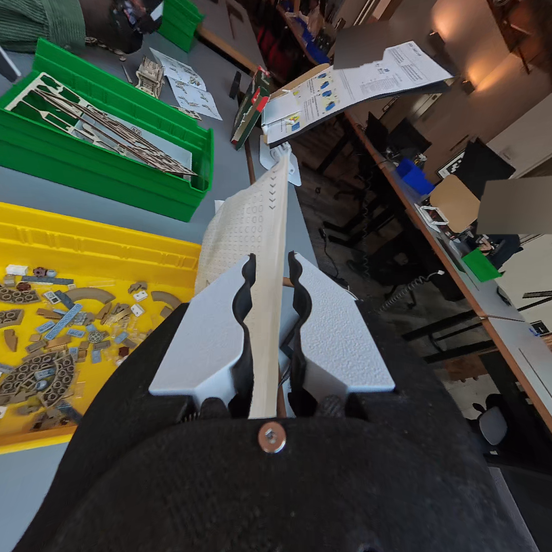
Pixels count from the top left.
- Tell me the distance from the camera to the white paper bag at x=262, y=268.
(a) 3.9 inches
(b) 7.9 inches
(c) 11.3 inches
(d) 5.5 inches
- (b) 7.9 inches
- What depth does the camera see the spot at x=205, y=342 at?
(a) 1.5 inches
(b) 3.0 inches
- (b) 3.0 inches
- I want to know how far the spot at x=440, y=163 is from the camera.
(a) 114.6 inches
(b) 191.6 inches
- (b) 191.6 inches
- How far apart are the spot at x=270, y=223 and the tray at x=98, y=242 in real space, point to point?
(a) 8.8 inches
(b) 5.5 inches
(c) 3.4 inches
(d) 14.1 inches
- (a) 8.8 inches
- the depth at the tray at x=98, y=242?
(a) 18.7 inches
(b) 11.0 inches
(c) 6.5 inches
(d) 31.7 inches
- (b) 11.0 inches
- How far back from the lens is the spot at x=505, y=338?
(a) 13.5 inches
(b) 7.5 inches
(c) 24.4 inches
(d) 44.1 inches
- (d) 44.1 inches
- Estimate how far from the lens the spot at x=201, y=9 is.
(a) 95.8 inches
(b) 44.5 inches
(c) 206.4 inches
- (b) 44.5 inches
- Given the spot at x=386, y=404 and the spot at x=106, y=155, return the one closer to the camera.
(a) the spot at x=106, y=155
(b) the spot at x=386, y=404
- (b) the spot at x=386, y=404
